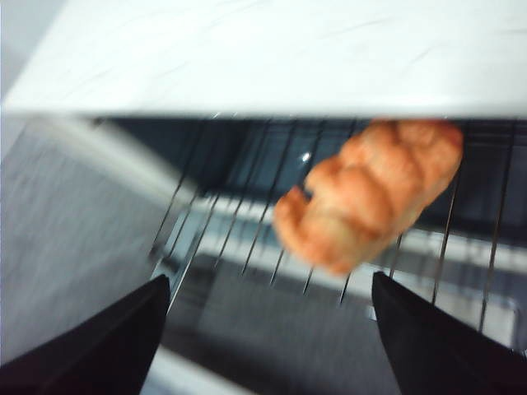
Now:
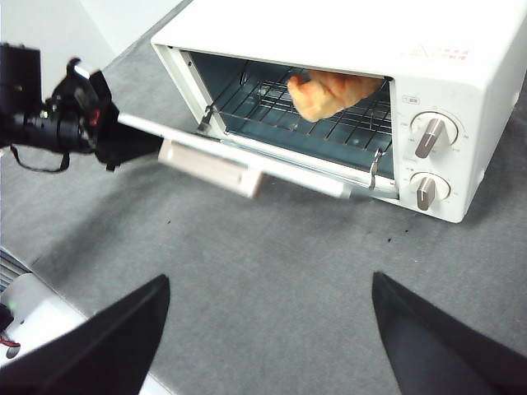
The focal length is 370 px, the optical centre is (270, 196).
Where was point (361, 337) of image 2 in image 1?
out of view
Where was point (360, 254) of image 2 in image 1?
out of view
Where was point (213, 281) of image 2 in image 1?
out of view
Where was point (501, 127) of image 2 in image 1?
out of view
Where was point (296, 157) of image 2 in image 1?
hidden
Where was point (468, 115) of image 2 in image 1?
out of view
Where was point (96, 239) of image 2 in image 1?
out of view
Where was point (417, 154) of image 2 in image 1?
out of view
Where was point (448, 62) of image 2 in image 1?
out of view
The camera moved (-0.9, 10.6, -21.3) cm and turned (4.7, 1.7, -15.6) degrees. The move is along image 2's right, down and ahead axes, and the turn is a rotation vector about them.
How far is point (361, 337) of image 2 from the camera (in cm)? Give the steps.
Match in image 1: out of view, so can't triangulate
Estimated depth: about 36.7 cm
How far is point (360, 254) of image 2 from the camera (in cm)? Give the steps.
Match in image 1: out of view, so can't triangulate
Estimated depth: about 41.9 cm
